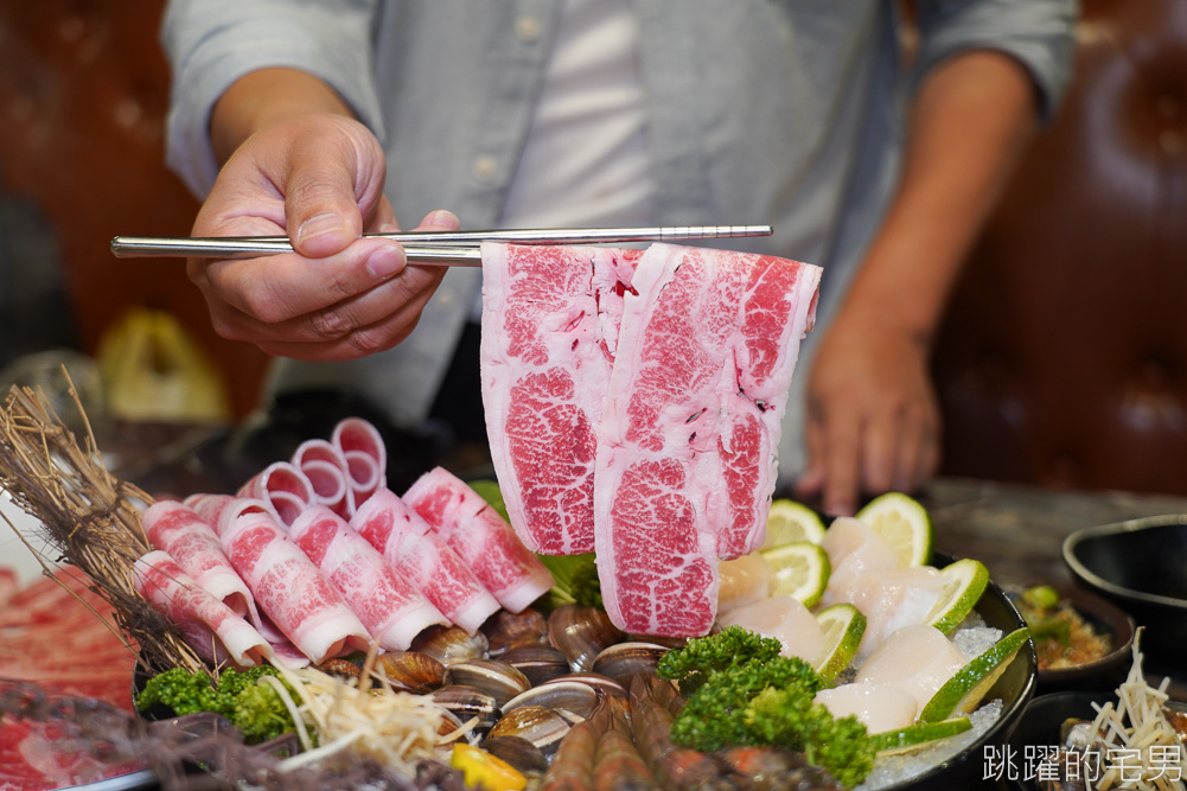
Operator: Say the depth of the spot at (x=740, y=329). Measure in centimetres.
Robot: 45.2 cm
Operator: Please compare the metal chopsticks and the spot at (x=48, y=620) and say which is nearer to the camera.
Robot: the metal chopsticks
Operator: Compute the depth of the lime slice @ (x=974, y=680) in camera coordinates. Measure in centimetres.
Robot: 42.4 cm
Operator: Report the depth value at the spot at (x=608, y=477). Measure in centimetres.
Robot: 45.9 cm
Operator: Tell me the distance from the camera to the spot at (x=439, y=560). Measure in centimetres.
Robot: 48.6 cm
